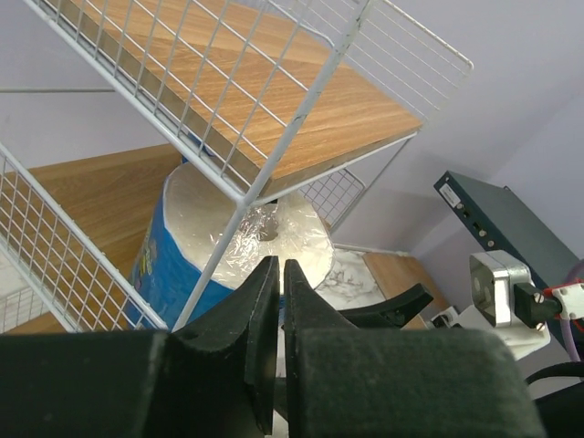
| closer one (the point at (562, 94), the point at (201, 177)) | The point at (201, 177). |
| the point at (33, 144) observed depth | 0.539 metres. |
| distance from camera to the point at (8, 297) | 0.440 metres. |
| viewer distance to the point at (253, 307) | 0.092 metres. |
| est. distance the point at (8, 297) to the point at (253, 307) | 0.495 metres. |
